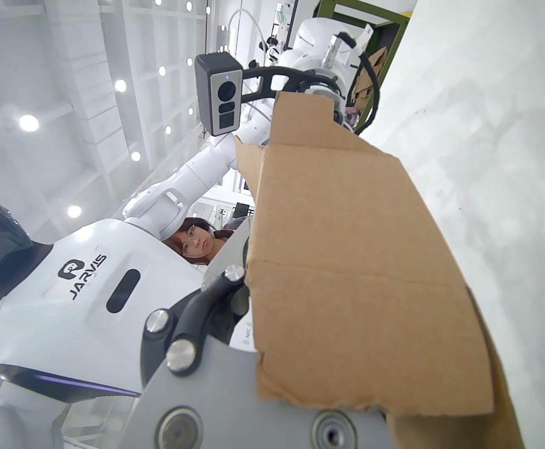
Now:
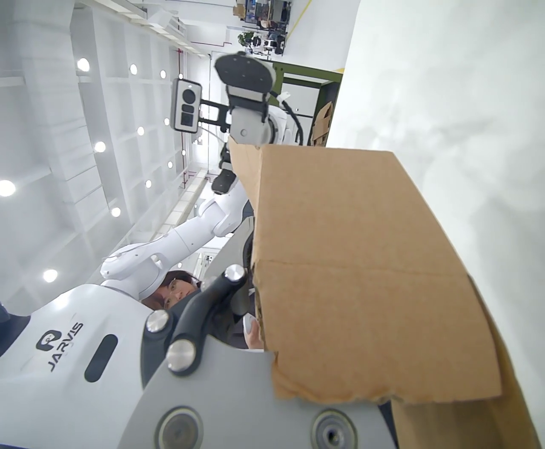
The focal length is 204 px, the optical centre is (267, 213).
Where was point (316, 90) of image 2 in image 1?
[367, 32]
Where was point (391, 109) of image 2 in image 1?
[476, 55]
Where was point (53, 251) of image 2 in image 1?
[76, 189]
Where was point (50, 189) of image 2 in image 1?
[72, 127]
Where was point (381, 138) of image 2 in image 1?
[454, 89]
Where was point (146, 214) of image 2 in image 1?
[165, 161]
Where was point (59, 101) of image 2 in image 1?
[80, 33]
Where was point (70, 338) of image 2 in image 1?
[92, 269]
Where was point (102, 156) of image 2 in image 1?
[123, 96]
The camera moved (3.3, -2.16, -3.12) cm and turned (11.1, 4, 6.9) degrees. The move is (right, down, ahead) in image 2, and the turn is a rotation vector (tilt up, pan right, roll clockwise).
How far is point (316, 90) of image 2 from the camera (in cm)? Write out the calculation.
In image 1: (367, 32)
Lens distortion: too large to triangulate
Depth by eye ≈ 102.6 cm
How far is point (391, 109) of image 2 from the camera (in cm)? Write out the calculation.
In image 1: (476, 55)
Lens distortion: too large to triangulate
Depth by eye ≈ 33.3 cm
